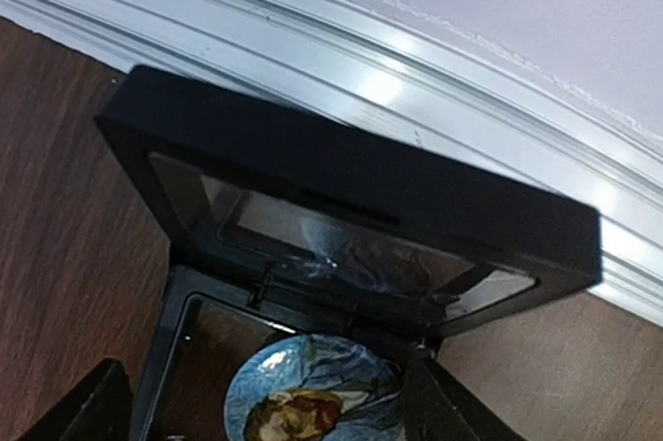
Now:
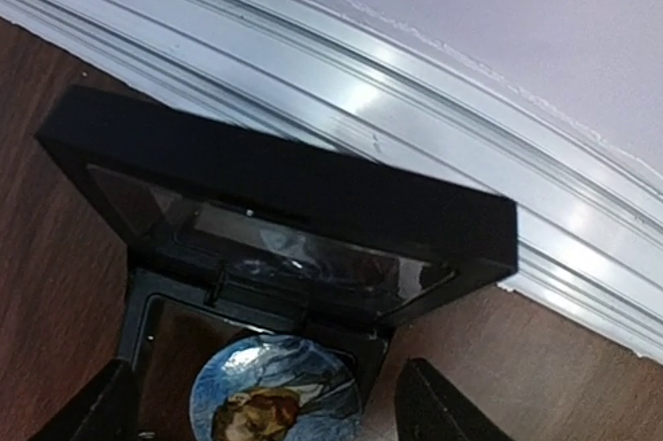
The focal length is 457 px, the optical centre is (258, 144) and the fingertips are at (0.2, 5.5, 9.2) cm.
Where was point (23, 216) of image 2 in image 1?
[54, 231]
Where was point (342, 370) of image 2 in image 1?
[391, 380]
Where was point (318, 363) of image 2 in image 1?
[368, 370]
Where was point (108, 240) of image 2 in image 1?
[146, 253]
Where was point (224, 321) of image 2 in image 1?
[268, 324]
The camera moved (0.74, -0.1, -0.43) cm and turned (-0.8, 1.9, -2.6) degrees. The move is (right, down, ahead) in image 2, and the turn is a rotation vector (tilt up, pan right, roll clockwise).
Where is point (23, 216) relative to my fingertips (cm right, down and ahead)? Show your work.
In image 1: (54, 231)
Lens distortion: too large to triangulate
Depth ~ 13.6 cm
Right of the camera ~ -7.8 cm
Down from the camera ~ 2.4 cm
From the fingertips = (right, down, depth) - fingertips = (-7.8, 2.4, 13.6) - (0.2, 5.5, 9.2) = (-8.0, -3.1, 4.4) cm
Would closing now pinch that exact spot? no
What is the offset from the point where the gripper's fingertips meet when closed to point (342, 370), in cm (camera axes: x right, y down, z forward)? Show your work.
In image 1: (391, 380)
Lens distortion: too large to triangulate
Depth ~ 9.9 cm
Right of the camera ~ 2.0 cm
Down from the camera ~ 5.4 cm
From the fingertips = (right, down, depth) - fingertips = (2.0, 5.4, 9.9) - (0.2, 5.5, 9.2) = (1.8, -0.1, 0.7) cm
Would closing now pinch that exact spot? maybe
